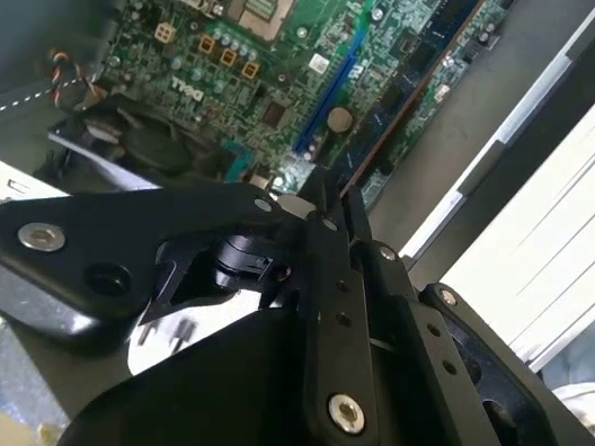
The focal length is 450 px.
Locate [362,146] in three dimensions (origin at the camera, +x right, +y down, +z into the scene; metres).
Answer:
(0.023, -0.027, 0.154)

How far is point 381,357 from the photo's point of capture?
0.285ft

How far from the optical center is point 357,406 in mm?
65

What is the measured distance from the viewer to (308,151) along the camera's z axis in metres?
0.37

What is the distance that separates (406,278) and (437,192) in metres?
0.20

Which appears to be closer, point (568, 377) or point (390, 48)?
point (390, 48)

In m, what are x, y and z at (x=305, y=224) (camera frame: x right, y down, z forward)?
(0.002, 0.000, 0.124)

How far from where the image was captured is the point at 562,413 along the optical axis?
0.284ft

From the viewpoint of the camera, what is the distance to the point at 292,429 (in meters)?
0.06

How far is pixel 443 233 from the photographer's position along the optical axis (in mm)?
230

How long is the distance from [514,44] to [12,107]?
0.32 m

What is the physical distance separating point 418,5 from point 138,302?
322mm

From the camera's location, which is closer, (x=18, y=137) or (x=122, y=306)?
(x=122, y=306)

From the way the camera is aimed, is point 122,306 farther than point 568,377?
No

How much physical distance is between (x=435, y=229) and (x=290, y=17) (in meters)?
0.20

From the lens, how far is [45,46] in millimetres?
271

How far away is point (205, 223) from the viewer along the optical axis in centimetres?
9.9

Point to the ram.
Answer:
(431, 67)
